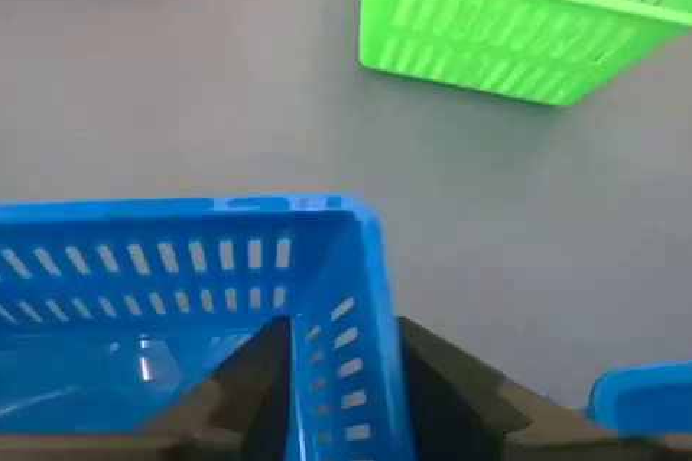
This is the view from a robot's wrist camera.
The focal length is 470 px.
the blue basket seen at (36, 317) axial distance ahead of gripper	1.8 cm
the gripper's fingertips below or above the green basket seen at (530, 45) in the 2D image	below
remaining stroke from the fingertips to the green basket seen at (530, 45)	8.0 cm
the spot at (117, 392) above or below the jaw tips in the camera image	below
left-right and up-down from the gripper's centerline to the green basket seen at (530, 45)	7.0 cm to the right, 6.8 cm up
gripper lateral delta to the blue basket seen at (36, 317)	8.2 cm to the left
